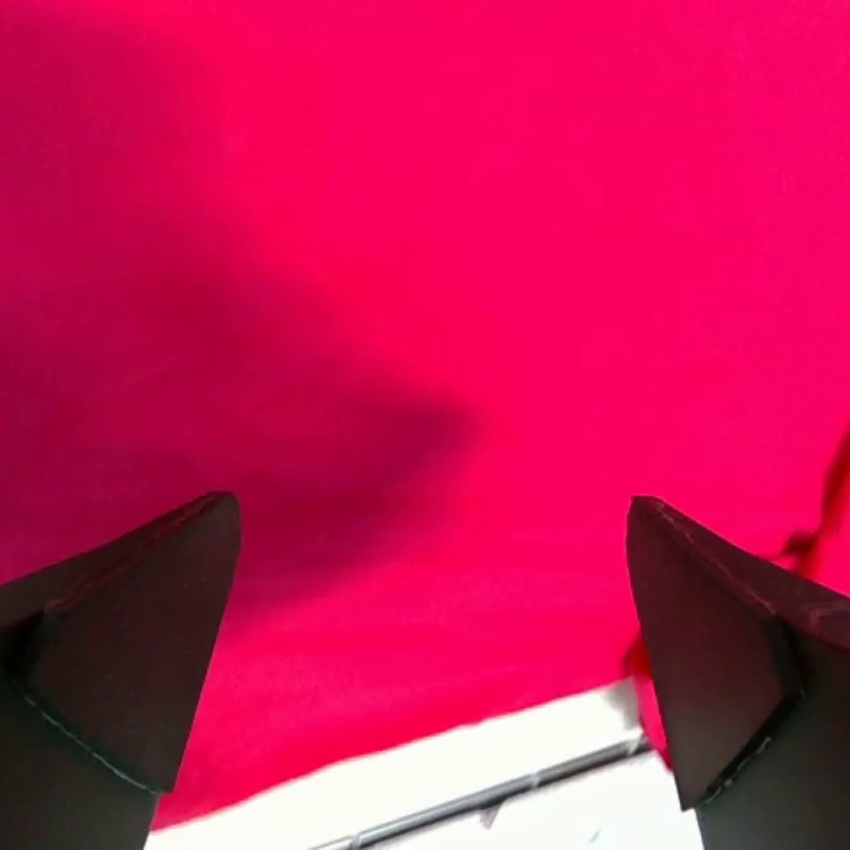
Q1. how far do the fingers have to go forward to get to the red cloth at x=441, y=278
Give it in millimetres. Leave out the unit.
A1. 56

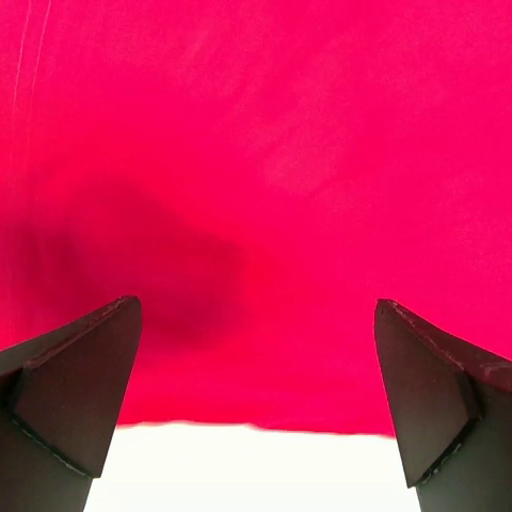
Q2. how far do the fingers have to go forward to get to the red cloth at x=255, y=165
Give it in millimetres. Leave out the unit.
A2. 94

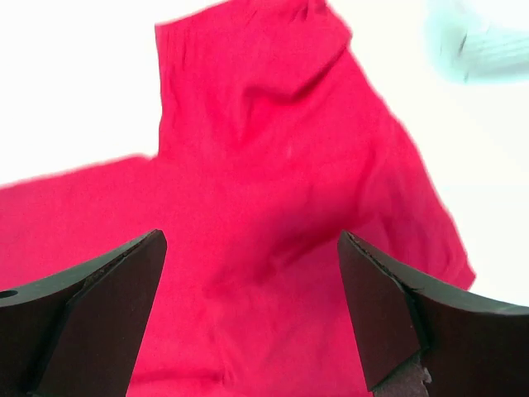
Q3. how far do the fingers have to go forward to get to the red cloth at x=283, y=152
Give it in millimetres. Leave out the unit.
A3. 124

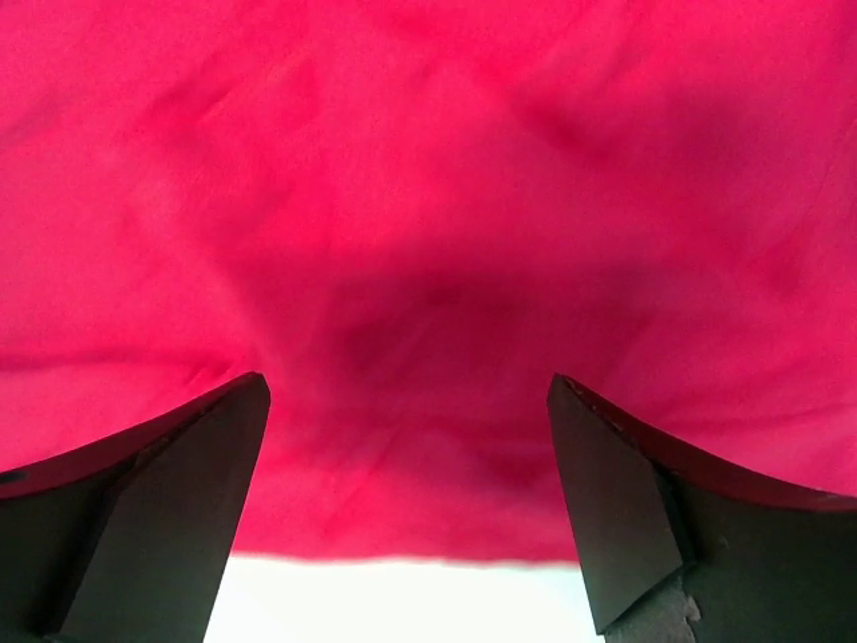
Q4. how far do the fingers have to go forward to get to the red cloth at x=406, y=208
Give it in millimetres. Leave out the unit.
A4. 60

